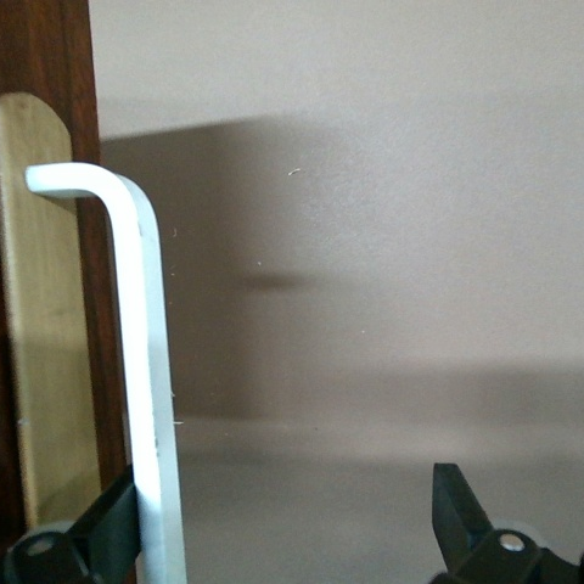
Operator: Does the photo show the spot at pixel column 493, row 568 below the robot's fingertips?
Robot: yes
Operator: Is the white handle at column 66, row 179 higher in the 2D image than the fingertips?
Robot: yes
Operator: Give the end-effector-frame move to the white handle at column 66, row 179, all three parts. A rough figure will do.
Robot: 0.06 m to the left, 0.10 m up and 0.03 m back
